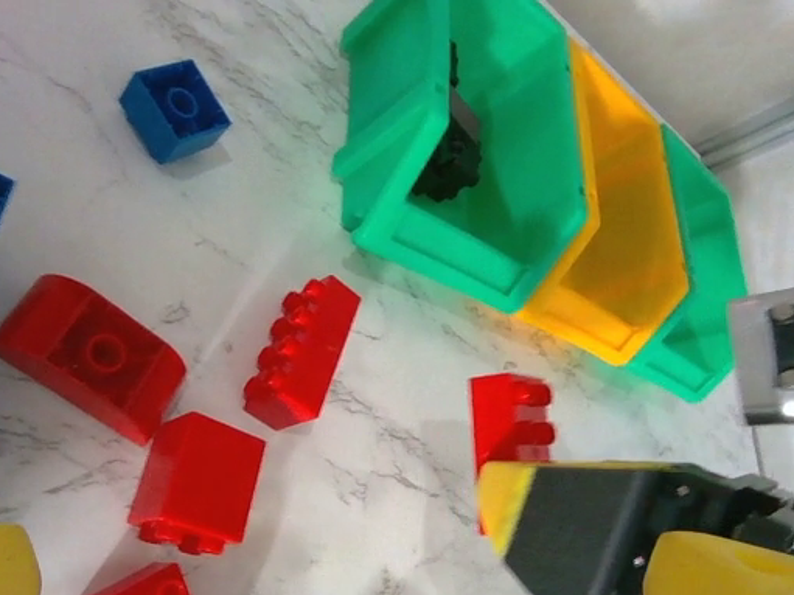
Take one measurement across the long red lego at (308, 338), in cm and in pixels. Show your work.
Actual span ~ 7.0 cm
Endpoints: (270, 427), (335, 278)
Apparent span = sqrt((335 - 270)**2 + (427 - 278)**2) = 163 px
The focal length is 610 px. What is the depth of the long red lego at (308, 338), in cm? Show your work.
Distance = focal length * actual span / apparent span = 610 * 7.0 / 163 = 26.2 cm
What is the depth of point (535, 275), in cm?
33.8
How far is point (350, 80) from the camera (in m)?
0.354
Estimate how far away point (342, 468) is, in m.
0.284
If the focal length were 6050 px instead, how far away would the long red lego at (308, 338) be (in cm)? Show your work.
Distance = focal length * actual span / apparent span = 6050 * 7.0 / 163 = 259.8 cm
